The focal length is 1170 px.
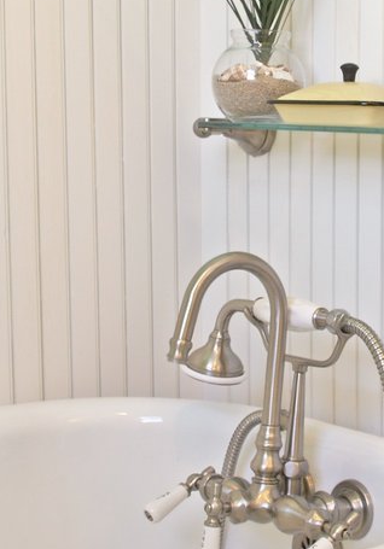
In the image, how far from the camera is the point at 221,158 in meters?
1.97

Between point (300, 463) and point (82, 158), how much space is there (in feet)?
2.04

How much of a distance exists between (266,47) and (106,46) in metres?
0.31

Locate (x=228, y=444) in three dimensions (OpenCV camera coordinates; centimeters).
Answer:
(5, 24, 166)

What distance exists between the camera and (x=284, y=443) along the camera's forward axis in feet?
5.34

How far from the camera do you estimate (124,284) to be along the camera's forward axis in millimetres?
1953

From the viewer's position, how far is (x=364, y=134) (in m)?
1.68

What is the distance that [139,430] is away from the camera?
178 centimetres

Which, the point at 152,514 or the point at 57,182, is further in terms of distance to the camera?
the point at 57,182

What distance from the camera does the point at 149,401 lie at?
5.94 ft

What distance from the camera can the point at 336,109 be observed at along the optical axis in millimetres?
1512

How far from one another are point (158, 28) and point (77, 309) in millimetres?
482

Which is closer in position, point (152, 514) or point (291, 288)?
point (152, 514)

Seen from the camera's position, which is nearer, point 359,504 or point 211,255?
point 359,504

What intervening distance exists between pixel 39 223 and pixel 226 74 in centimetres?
38

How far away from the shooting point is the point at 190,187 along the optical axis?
79.1 inches

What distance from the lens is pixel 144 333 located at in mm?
1991

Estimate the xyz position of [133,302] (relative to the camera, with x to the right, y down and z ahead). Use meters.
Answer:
(-0.10, 0.05, 1.97)

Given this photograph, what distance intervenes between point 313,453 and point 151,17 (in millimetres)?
764

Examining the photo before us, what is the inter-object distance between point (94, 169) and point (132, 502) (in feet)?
1.71

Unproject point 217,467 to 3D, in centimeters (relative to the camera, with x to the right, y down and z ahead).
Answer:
(4, 28, 175)
